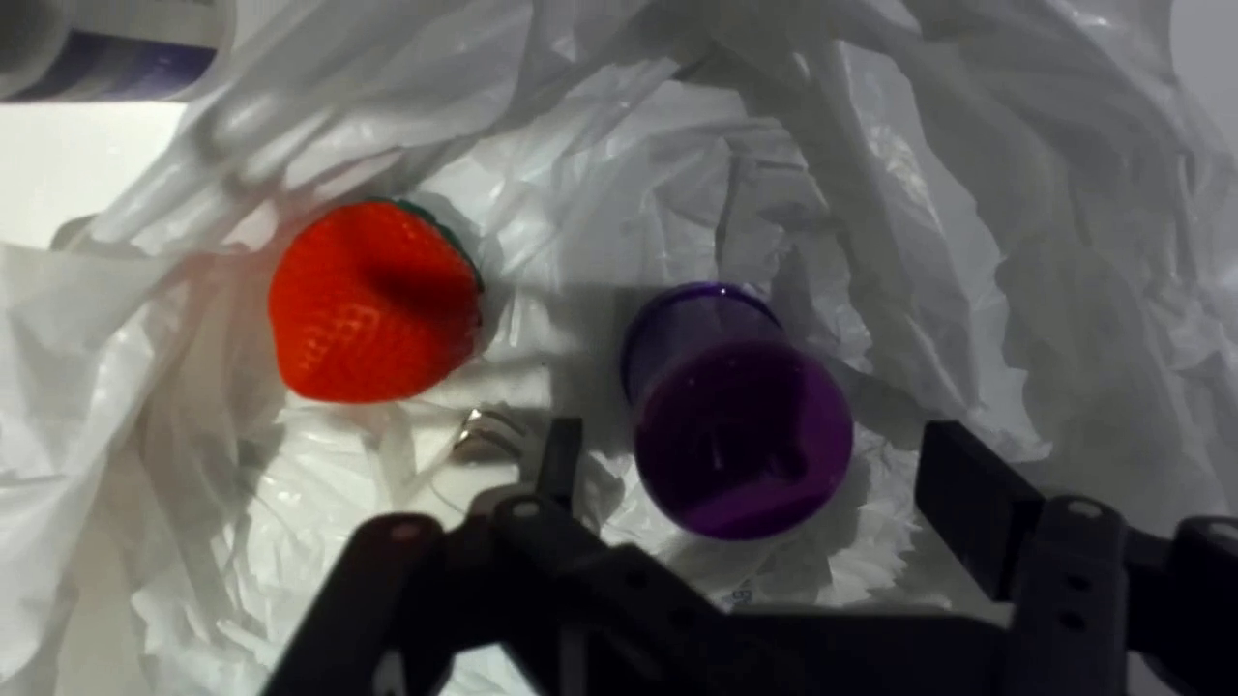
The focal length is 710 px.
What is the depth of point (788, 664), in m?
0.08
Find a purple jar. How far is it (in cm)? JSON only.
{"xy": [744, 444], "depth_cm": 13.8}
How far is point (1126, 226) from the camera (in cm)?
17.9
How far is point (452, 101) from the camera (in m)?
0.14
